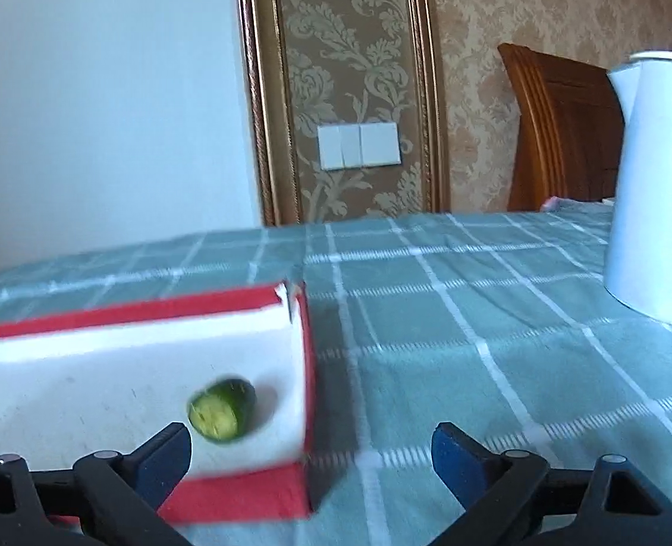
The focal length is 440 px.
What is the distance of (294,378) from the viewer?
26.8 cm

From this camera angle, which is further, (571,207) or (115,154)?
(571,207)

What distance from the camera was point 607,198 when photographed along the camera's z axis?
105.1 centimetres

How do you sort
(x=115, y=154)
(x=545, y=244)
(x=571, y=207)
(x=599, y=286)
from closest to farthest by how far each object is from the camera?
1. (x=599, y=286)
2. (x=545, y=244)
3. (x=115, y=154)
4. (x=571, y=207)

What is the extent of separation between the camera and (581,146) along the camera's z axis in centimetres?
99.7

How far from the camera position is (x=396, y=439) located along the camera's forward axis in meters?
0.21

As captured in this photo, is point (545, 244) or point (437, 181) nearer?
point (545, 244)

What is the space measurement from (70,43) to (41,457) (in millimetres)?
858

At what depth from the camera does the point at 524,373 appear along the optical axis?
10.16 inches

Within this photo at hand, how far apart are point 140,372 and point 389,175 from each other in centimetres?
73.8

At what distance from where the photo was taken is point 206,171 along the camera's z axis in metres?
0.88

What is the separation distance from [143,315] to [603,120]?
4.065 ft

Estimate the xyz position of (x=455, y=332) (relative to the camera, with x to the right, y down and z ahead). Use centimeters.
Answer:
(8.7, 4.2, 31.6)

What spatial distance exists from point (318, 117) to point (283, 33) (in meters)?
0.18

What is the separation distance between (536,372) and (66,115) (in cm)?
92.0

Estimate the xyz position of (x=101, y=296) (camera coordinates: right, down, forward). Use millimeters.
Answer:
(-258, 21, 443)

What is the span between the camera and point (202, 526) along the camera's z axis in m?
0.16

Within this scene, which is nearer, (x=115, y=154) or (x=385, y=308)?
(x=385, y=308)

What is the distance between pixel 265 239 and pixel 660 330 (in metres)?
0.47

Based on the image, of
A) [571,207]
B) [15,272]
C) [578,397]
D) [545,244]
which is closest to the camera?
[578,397]

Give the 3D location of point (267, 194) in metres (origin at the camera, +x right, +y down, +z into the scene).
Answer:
(-0.130, -0.153, 0.842)

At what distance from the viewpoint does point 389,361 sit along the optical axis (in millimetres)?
286

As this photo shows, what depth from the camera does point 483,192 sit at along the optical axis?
1072 millimetres
